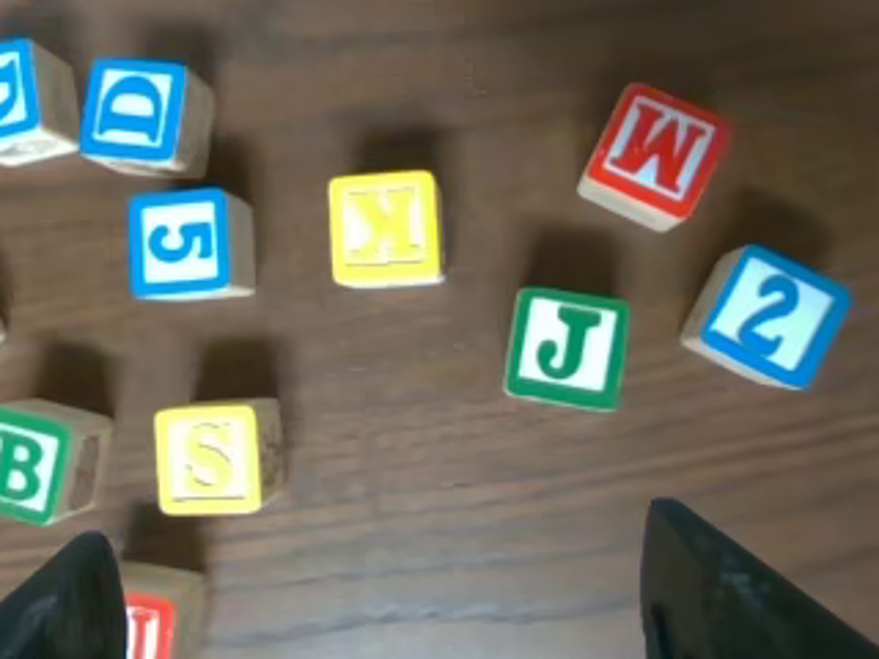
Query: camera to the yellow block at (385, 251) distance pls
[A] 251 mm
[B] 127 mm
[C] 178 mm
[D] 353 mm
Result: [A] 251 mm
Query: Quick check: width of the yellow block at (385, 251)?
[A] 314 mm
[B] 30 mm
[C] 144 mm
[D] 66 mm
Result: [B] 30 mm
